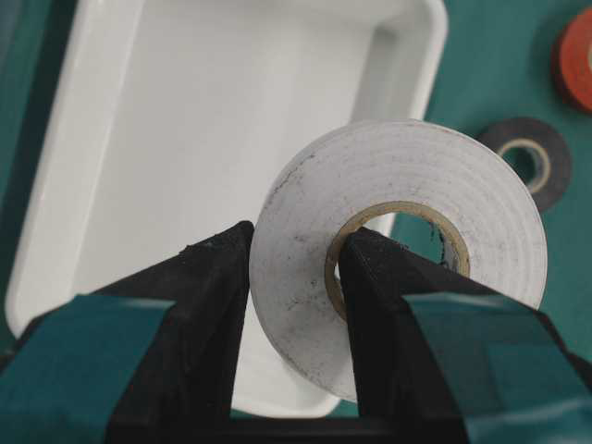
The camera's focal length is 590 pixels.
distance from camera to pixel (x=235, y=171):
0.407 meters
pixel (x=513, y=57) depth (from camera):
0.404 meters
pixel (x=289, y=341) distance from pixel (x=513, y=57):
0.331 meters
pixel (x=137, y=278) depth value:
0.111 meters
